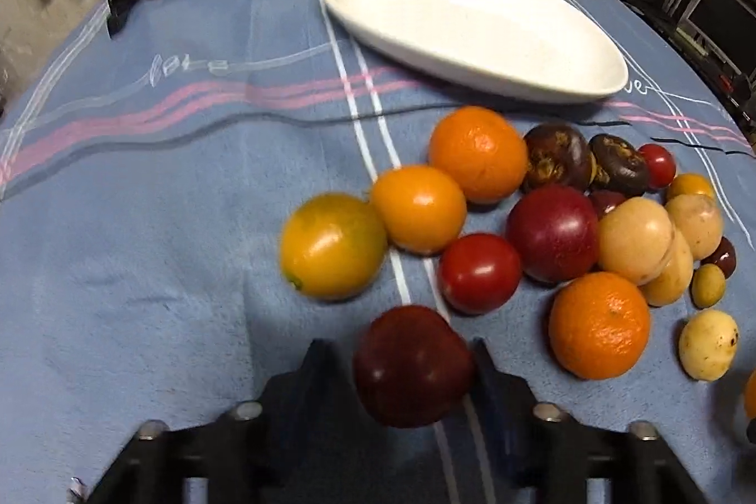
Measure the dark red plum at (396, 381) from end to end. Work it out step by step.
Physical size ≈ 3.6 cm
Endpoints: (366, 411), (451, 327)
Size in the image = √((451 − 366)² + (411 − 327)²) = 120 px
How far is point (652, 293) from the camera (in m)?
0.134
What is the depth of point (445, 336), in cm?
10.0
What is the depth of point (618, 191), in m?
0.162
